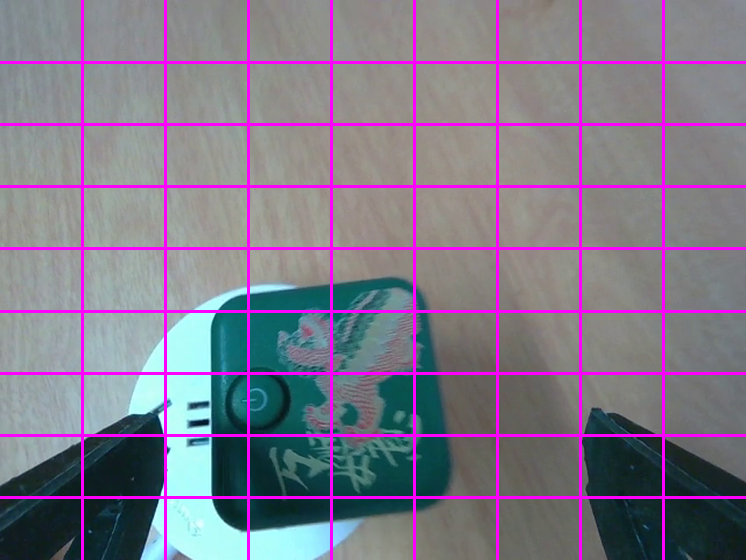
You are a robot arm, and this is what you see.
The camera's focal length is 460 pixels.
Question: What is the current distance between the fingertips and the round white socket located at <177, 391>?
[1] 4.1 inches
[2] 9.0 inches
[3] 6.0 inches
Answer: 1

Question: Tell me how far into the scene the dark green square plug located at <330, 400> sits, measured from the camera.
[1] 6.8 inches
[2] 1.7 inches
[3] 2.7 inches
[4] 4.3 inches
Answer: 4

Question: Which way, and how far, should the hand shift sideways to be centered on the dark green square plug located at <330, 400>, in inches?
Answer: 0.4 inches left

